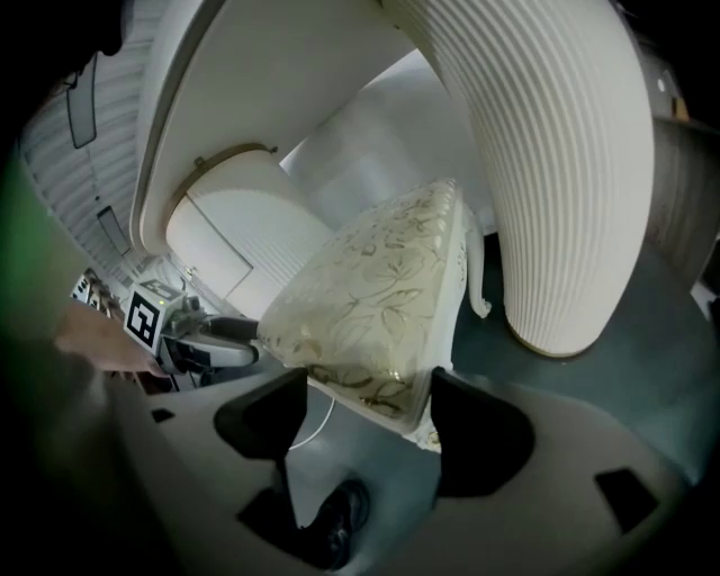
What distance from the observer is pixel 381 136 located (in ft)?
1.464

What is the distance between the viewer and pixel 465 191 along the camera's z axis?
492 mm

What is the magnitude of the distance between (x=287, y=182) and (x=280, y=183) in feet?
0.086

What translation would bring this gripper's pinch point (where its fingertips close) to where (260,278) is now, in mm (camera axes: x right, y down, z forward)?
(-227, -74, 236)

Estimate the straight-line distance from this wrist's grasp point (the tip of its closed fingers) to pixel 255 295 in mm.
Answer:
355

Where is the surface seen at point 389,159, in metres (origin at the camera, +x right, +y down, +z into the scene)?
(0.086, -0.444, 0.495)

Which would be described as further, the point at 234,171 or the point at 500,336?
the point at 500,336

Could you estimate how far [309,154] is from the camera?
542 millimetres

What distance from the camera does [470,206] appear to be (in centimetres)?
52.0

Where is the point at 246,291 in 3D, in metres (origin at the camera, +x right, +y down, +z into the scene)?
(-0.276, 0.010, 0.348)

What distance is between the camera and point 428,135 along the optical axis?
15.90 inches

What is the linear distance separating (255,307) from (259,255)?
0.137m

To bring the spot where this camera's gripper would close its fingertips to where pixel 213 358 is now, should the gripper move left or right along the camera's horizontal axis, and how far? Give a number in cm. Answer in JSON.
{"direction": "left", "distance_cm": 16.7}

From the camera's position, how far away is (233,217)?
11.00 inches

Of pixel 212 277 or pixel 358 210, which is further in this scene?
pixel 358 210

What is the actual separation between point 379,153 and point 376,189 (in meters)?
0.133

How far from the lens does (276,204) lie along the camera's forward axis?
13.30 inches

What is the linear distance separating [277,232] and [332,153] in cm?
42.7

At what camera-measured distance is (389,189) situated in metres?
0.575

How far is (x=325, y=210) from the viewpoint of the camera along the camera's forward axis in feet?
2.334

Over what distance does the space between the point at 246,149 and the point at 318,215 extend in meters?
0.258

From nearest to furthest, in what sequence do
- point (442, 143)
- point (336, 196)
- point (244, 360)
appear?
point (244, 360) < point (442, 143) < point (336, 196)

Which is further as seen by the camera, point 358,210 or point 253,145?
point 358,210

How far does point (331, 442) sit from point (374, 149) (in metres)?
0.930

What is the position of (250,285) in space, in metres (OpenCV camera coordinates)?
(-0.262, -0.006, 0.342)

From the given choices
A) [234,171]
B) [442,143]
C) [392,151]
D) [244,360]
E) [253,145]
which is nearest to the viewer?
[244,360]

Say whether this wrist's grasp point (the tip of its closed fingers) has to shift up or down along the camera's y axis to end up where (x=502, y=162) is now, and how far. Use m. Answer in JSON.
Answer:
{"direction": "up", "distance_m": 0.237}
